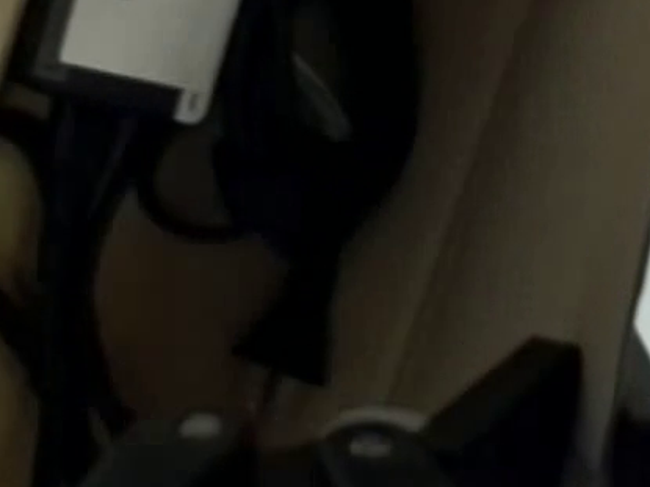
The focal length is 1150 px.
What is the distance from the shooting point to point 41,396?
0.902 feet

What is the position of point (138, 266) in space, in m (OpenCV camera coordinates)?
(-0.046, 0.006, 0.288)

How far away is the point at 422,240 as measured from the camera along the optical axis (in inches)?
9.66

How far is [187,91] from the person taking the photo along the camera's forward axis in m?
0.24

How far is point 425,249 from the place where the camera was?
242mm

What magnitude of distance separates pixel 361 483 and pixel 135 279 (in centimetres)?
18.1

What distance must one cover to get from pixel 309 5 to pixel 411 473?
171 mm

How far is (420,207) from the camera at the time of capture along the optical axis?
9.95 inches

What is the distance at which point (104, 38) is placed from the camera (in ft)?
0.74

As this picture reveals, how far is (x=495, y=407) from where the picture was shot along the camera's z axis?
139 millimetres

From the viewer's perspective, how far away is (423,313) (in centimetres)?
23.4

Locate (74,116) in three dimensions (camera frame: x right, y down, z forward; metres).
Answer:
(-0.053, -0.027, 0.244)

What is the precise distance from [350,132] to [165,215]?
4.9 centimetres

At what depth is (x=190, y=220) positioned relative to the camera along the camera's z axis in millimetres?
286

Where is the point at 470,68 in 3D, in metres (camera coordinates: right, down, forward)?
(0.032, -0.038, 0.250)
